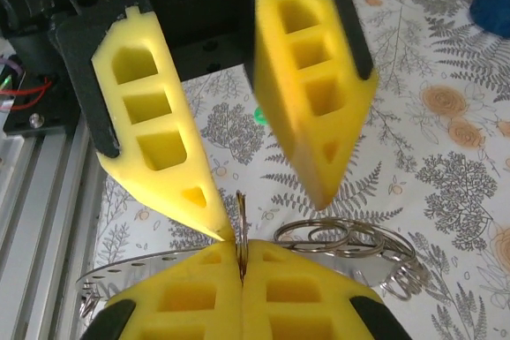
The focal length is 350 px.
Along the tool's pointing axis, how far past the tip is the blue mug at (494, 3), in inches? about 12.3 inches
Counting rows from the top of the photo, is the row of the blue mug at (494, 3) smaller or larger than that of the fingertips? smaller
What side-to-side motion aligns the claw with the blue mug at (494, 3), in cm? 27.4 centimeters to the right
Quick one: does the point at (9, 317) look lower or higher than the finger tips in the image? lower
